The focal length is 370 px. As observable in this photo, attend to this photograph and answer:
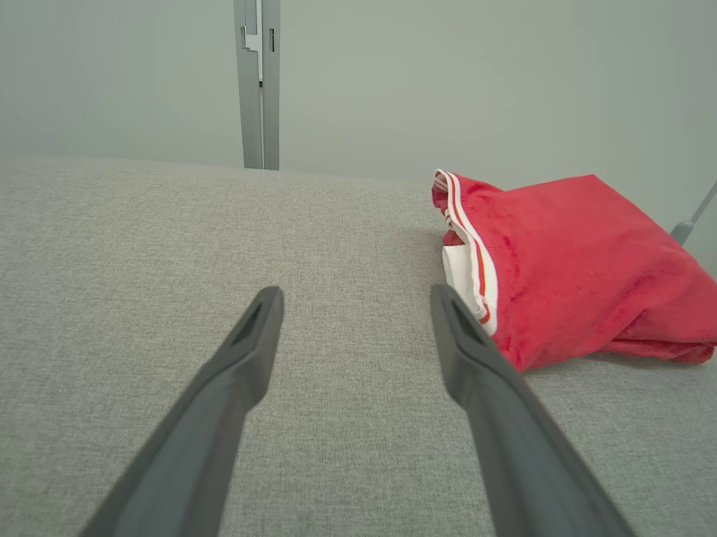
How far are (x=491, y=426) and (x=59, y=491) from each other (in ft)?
0.61

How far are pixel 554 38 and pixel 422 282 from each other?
1.961ft

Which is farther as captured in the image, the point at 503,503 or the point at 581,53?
the point at 581,53

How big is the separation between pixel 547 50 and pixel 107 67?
2.478ft

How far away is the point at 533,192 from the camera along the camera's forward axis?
0.30 metres

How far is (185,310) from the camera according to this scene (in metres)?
0.23

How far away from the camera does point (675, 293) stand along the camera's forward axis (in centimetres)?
24.8

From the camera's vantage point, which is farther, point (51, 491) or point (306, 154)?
point (306, 154)

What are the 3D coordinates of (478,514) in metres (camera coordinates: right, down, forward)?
(0.056, 0.116, 0.173)

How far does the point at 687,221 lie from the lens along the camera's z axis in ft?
2.92

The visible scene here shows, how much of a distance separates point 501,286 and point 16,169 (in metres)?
0.47

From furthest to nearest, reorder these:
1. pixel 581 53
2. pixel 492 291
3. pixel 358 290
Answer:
1. pixel 581 53
2. pixel 358 290
3. pixel 492 291

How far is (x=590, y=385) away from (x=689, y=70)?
0.77m

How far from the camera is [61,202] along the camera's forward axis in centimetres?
30.8

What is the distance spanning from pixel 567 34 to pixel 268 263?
26.60 inches

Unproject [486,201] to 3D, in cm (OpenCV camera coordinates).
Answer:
(10.1, -5.3, 29.5)

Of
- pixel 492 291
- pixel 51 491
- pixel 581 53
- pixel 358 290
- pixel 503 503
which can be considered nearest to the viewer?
pixel 503 503

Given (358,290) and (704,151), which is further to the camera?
(704,151)

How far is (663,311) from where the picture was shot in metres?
0.24

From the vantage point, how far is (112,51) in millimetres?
579

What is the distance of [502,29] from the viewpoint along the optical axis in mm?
611

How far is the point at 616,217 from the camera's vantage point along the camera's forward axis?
10.78 inches

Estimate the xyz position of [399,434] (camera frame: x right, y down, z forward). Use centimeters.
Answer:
(2.1, 8.7, 19.4)
